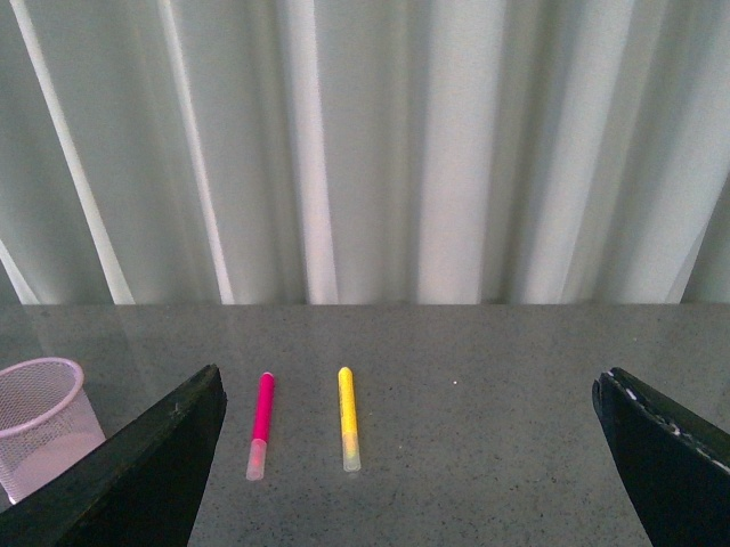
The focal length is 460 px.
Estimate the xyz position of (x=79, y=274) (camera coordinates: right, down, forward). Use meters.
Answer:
(-0.449, -0.008, 0.707)

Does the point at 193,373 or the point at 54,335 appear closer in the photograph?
the point at 193,373

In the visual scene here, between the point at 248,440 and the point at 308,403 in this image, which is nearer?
the point at 248,440

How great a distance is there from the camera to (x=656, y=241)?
62.2 cm

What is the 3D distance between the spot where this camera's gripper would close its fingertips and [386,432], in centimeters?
38.2

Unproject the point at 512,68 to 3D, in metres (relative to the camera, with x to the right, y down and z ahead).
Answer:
(0.172, -0.247, 0.529)

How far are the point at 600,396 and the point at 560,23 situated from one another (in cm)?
54.2

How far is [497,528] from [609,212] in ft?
1.52

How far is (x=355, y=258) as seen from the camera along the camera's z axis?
643 millimetres

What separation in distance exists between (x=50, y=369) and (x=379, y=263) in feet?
1.37

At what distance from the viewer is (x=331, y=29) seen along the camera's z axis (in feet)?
1.57

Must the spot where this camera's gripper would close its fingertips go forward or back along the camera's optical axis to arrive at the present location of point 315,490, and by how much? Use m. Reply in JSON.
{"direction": "forward", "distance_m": 0.302}

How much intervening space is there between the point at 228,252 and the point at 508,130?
0.41 metres

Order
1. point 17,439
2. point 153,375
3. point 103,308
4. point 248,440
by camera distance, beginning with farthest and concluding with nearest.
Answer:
point 103,308, point 153,375, point 248,440, point 17,439

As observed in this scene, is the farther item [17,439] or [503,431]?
[503,431]

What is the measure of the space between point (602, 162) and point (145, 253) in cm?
63.4

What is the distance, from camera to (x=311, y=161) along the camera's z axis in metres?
0.56

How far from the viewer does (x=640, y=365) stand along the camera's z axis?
542 mm

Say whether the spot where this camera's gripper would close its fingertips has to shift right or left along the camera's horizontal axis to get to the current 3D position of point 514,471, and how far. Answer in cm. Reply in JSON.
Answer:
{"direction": "right", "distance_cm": 13.0}

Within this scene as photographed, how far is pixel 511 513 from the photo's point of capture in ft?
1.25

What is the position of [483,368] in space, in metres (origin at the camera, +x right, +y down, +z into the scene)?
(0.140, 0.107, 0.541)

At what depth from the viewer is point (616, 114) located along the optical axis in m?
0.54

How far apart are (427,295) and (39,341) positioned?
1.771ft

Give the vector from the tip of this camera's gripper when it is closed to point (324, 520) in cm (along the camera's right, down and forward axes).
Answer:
(-4.2, 18.0, 27.7)

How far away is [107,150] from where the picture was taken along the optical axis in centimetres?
56.5

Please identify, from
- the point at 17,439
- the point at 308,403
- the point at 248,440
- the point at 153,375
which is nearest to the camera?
the point at 17,439

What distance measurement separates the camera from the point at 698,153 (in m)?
0.55
